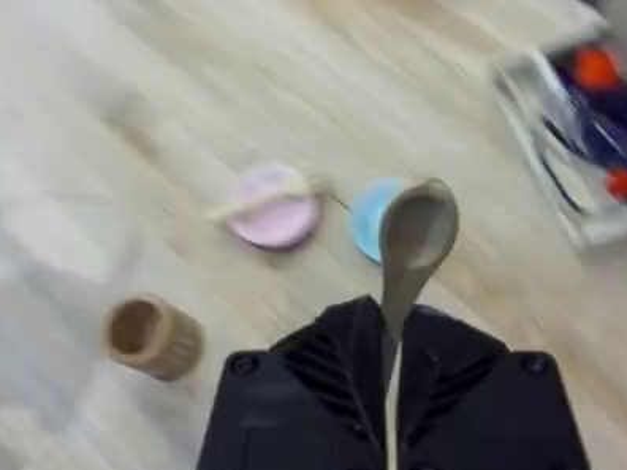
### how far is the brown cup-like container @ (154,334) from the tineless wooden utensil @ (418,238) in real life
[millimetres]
375 mm.

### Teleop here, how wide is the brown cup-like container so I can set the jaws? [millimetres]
55 mm.

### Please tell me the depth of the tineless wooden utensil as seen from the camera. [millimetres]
188 mm.

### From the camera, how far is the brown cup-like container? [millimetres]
494 mm.

